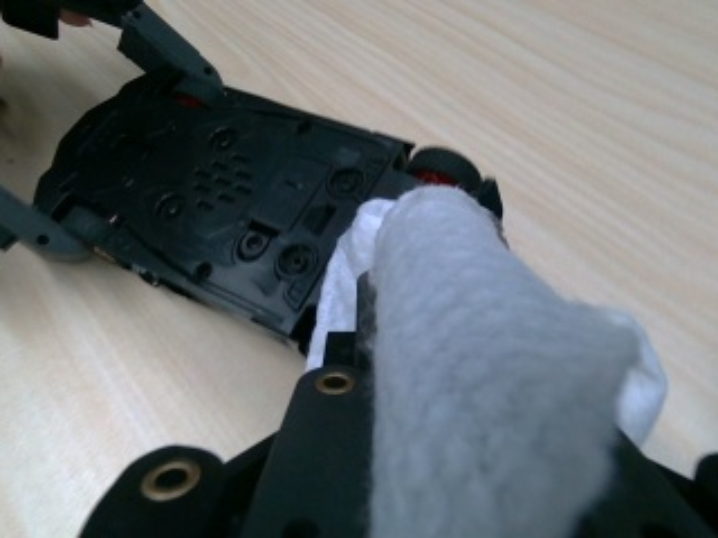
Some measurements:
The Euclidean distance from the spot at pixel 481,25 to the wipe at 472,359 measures 230 mm.
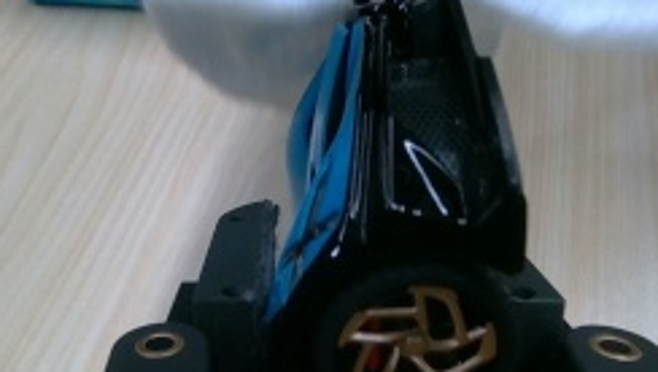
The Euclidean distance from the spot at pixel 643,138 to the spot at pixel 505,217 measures 198 mm.
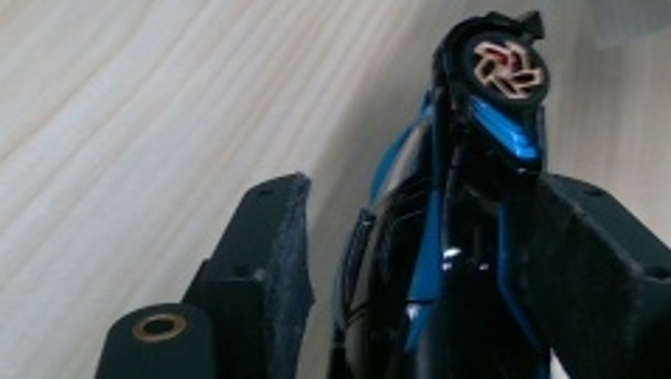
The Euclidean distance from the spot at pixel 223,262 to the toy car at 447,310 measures 35 mm.
